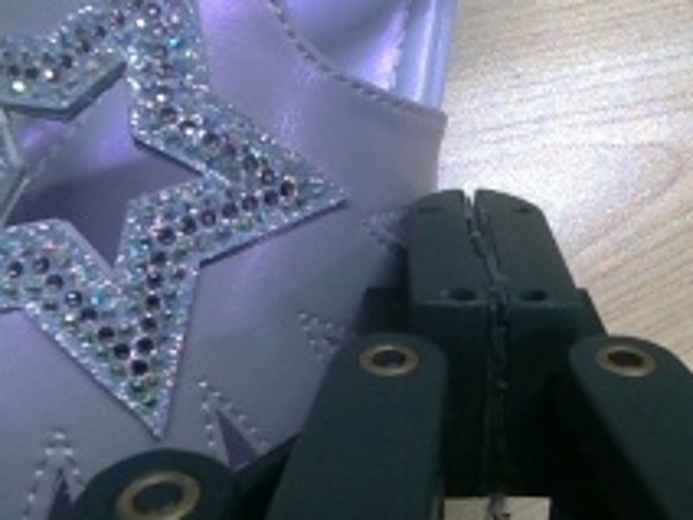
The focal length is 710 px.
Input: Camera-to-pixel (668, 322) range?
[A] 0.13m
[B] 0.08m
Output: A
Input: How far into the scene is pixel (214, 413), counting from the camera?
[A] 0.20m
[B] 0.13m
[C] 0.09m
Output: C
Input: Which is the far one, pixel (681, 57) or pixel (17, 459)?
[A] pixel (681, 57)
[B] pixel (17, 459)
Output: A
